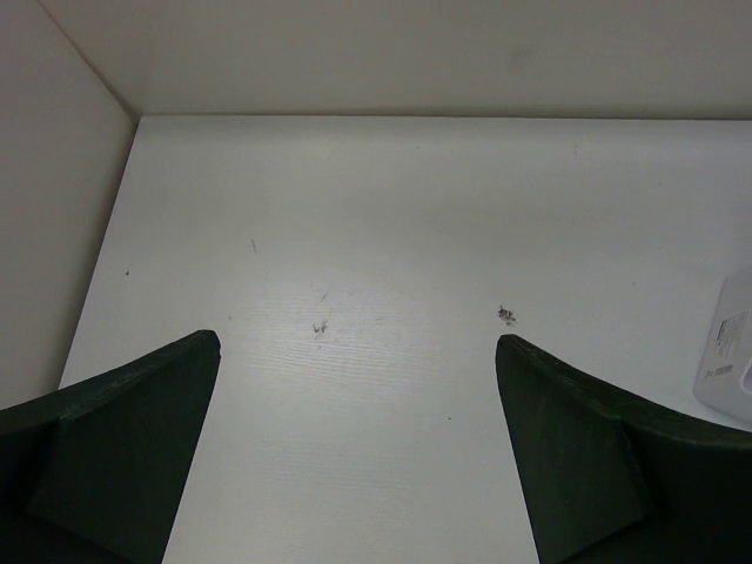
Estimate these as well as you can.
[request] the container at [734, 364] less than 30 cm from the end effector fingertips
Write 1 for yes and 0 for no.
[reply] 0
